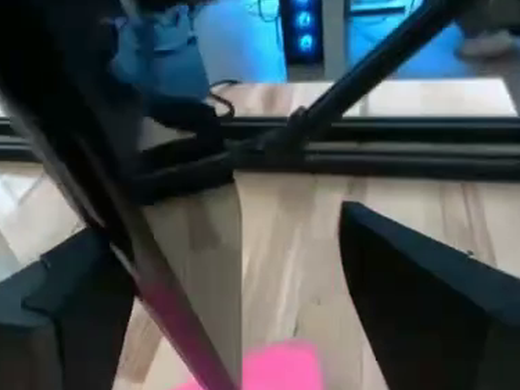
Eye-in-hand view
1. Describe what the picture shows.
A blurry wrist-camera view shows dark gripper fingers over a light wooden surface with a bright pink object, black bars running across, and a blue-lit area in the background.
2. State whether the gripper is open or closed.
Open
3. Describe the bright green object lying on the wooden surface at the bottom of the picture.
The object at the bottom of the picture is bright pink, not green.
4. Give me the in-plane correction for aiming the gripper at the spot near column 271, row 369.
right: 3.2 centimetres / down: 16.7 centimetres
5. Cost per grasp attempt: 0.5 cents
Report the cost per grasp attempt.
0.5 cents
